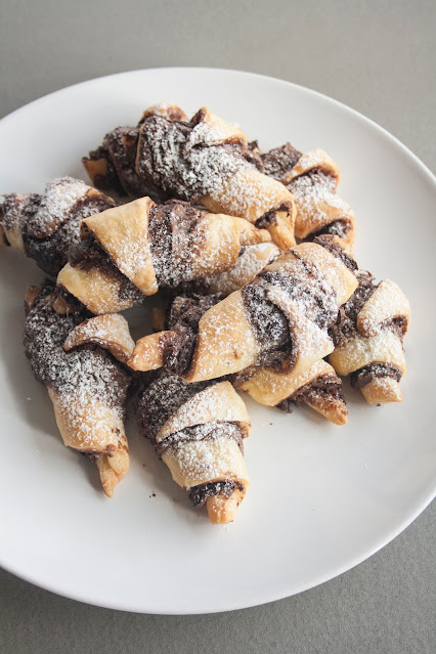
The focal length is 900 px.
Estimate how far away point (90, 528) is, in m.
0.368
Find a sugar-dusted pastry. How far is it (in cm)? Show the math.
Pixel: (260, 320)
Opposite edges: (133, 367), (354, 275)
Apparent span = sqrt((354 - 133)^2 + (367 - 275)^2) = 239 px
Actual span ≈ 9.5 cm
Depth = focal length * actual span / apparent span = 900 * 9.5 / 239 = 35.8 cm
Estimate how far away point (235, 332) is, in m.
0.355
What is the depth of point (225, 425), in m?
0.371
